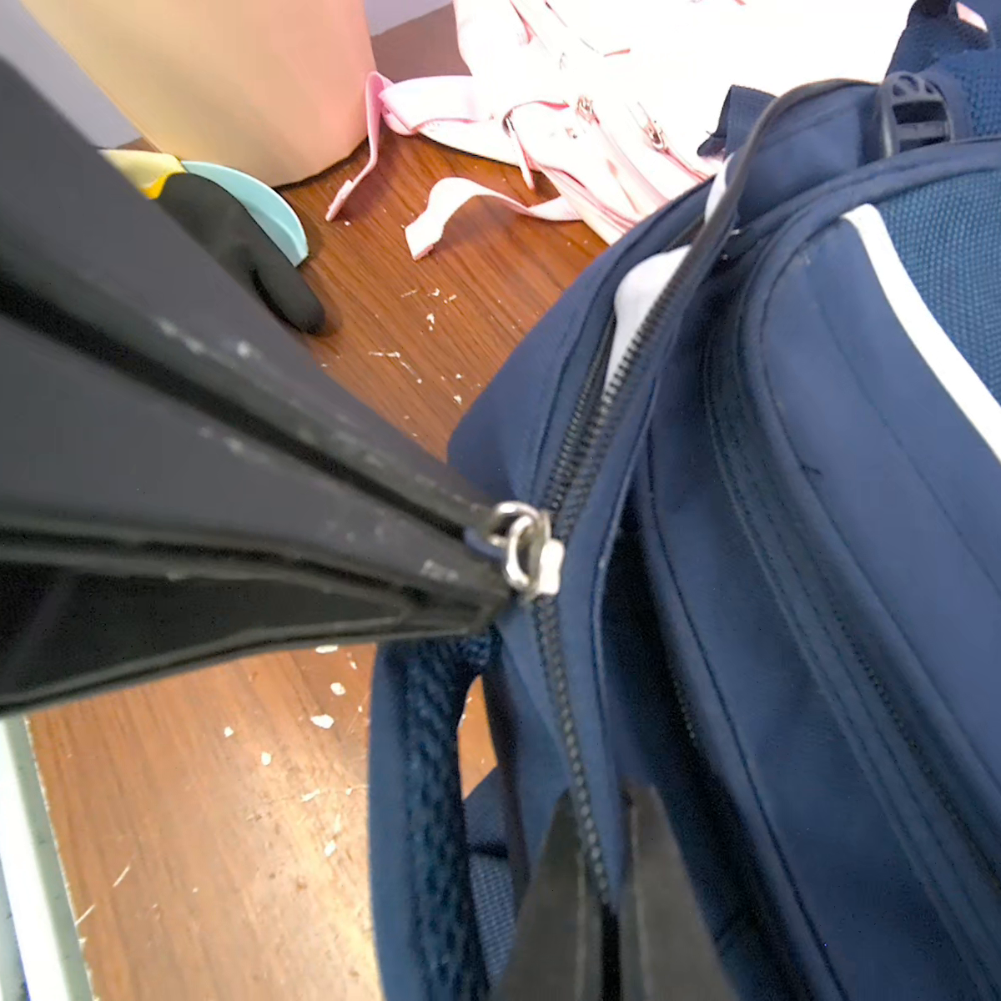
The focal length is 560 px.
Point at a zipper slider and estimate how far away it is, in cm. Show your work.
Pixel: (521, 526)
Endpoints: (505, 501), (551, 596)
Span in pixels = √((551 − 505)² + (596 − 501)²) = 106 px
Actual span ≈ 1.6 cm
Distance from the camera = focal length × actual span ÷ span in pixels = 560 × 1.6 ÷ 106 = 8.5 cm
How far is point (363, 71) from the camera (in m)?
0.365
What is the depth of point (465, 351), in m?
0.329
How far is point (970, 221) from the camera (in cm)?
14.6
